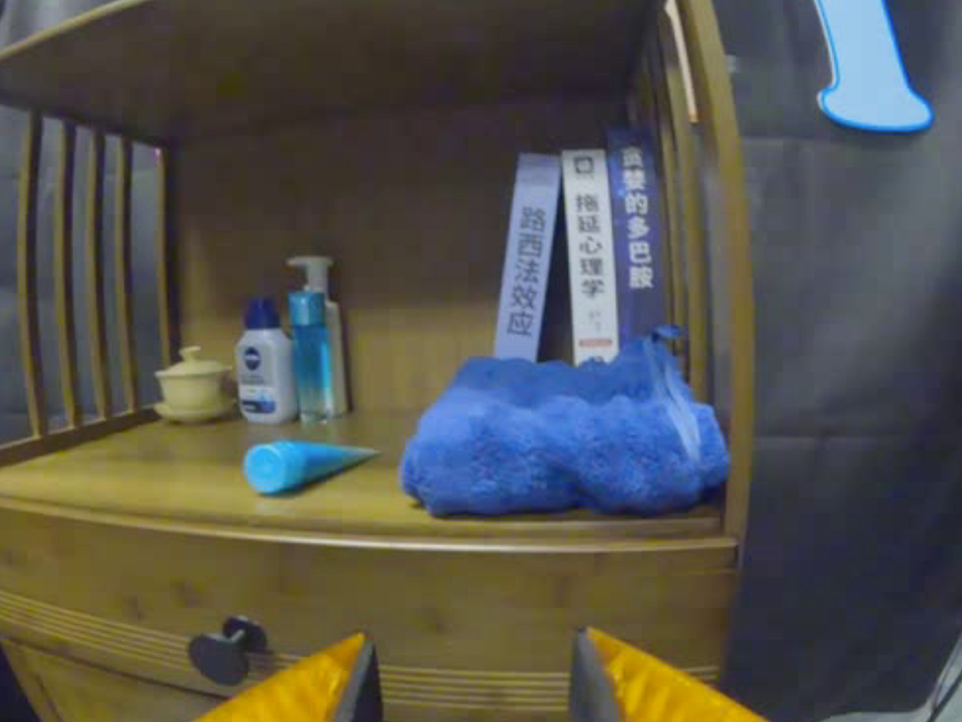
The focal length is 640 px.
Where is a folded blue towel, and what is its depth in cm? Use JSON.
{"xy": [567, 435], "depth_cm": 30.7}
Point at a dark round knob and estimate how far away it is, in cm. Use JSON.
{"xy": [227, 650], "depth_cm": 30.2}
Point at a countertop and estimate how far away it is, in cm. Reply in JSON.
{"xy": [174, 475], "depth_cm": 42.1}
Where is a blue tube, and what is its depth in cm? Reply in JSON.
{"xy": [301, 463], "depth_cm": 38.4}
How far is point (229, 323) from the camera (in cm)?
69.9
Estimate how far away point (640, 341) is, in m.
0.44
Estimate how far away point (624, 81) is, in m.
0.56
